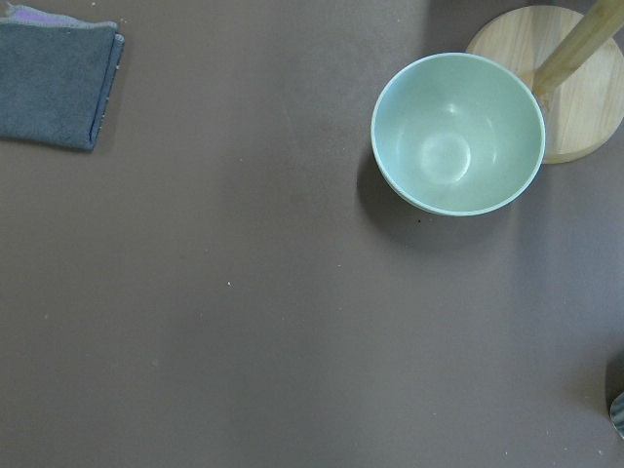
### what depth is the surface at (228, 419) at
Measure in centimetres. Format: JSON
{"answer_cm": 37.3}

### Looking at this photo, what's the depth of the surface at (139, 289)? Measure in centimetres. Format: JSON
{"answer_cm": 39.5}

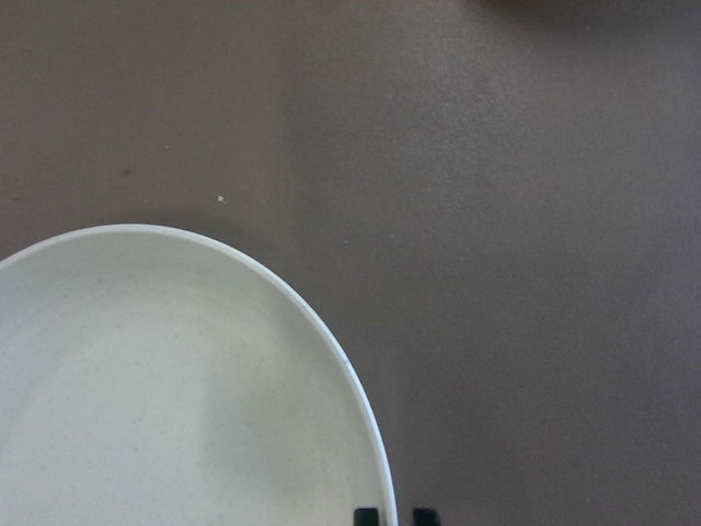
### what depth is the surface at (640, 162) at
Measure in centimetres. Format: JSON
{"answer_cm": 18.0}

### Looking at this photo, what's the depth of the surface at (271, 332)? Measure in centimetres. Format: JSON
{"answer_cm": 18.5}

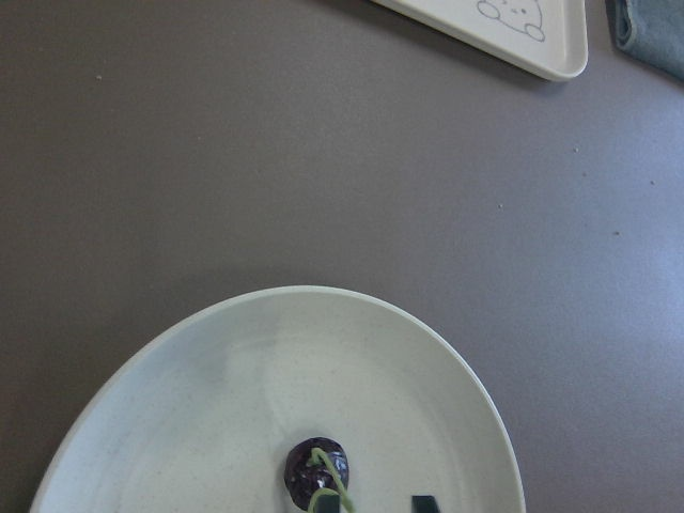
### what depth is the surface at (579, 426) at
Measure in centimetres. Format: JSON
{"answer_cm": 28.9}

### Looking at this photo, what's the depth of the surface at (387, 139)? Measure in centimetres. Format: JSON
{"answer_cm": 27.9}

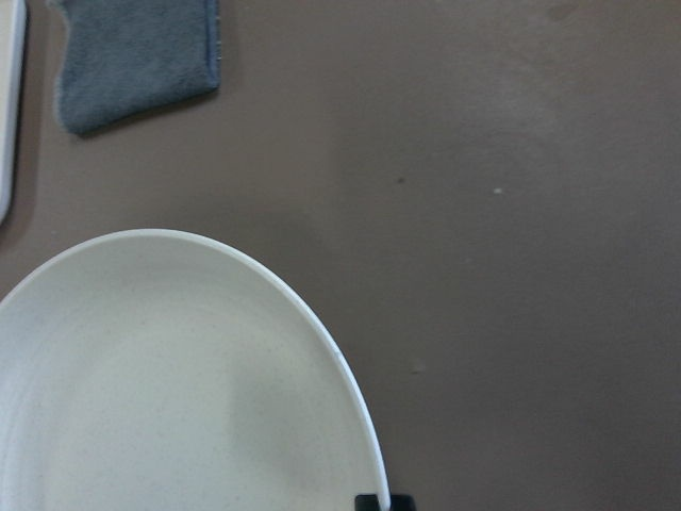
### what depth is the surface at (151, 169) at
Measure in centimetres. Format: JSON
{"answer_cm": 31.1}

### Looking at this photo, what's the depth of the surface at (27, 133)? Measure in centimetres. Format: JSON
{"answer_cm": 36.0}

